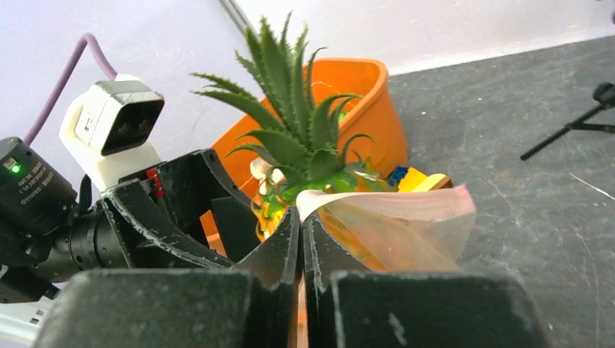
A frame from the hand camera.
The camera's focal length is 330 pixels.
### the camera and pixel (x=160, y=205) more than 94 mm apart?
Yes.

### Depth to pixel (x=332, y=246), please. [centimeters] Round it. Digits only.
10

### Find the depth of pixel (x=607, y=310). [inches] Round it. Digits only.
12

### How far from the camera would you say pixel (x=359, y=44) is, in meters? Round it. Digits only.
0.80

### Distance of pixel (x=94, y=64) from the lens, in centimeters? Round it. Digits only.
70

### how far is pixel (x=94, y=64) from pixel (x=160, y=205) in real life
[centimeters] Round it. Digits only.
65

